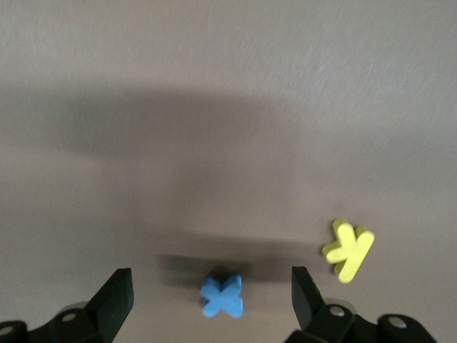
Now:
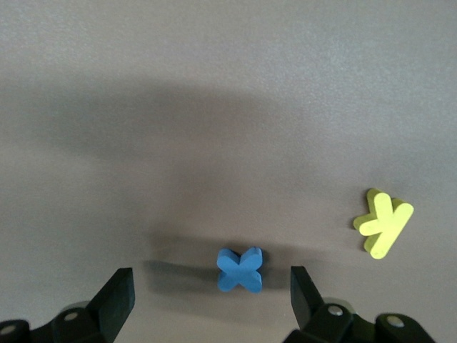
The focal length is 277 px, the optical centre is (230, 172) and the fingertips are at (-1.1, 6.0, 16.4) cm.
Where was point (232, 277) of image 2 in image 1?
[215, 303]
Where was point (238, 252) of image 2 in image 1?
[221, 279]
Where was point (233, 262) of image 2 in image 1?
[215, 289]
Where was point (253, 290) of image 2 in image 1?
[235, 314]
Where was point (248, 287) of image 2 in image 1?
[230, 311]
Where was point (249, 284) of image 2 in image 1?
[231, 308]
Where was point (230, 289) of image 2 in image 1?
[214, 313]
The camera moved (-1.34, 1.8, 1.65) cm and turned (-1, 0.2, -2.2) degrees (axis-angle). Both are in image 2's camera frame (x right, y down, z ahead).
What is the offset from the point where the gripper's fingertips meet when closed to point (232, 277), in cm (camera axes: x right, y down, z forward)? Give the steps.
Match in image 1: (215, 303)
Lens distortion: small
Without the rotation = (215, 303) rotated by (1, -0.2, 2.2) degrees = (209, 296)
Shift in x = 209 − 232 = -23 px
Pixels from centre = 209 − 230 = -21 px
Depth = (focal length × move right − pixels from centre × move ahead) ÷ shift = (277 × (-1.34) − (-21) × 1.65) ÷ (-23) = (-371.18 − (-34.65)) ÷ (-23) = -336.53 ÷ (-23) = 14.6 cm
Right of the camera = (x − centre x) × depth ÷ focal length = (232 − 230) × 14.6 ÷ 277 = 0.1 cm
Down from the camera = (y − centre y) × depth ÷ focal length = (277 − 172) × 14.6 ÷ 277 = 5.5 cm
Offset = (right, down, depth) − fingertips = (0.1, 5.5, 14.6) − (-1.1, 6.0, 16.4) = (1.2, -0.5, -1.8) cm
Between the fingers? yes
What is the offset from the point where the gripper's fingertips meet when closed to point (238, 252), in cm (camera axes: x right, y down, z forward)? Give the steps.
Match in image 1: (221, 279)
Lens distortion: small
Without the rotation = (221, 279) rotated by (1, -0.2, 2.2) degrees = (216, 273)
Shift in x = 216 − 238 = -22 px
Pixels from centre = 216 − 230 = -14 px
Depth = (focal length × move right − pixels from centre × move ahead) ÷ shift = (277 × (-1.34) − (-14) × 1.65) ÷ (-22) = (-371.18 − (-23.1)) ÷ (-22) = -348.08 ÷ (-22) = 15.8 cm
Right of the camera = (x − centre x) × depth ÷ focal length = (238 − 230) × 15.8 ÷ 277 = 0.5 cm
Down from the camera = (y − centre y) × depth ÷ focal length = (252 − 172) × 15.8 ÷ 277 = 4.6 cm
Offset = (right, down, depth) − fingertips = (0.5, 4.6, 15.8) − (-1.1, 6.0, 16.4) = (1.6, -1.4, -0.6) cm
Between the fingers? maybe
